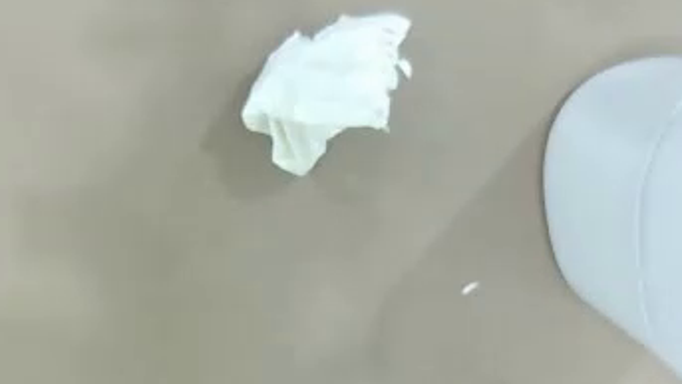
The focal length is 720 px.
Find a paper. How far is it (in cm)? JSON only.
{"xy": [327, 82], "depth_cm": 28.5}
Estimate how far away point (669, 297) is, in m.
0.241
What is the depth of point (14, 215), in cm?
32.1
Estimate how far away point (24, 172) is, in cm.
31.4
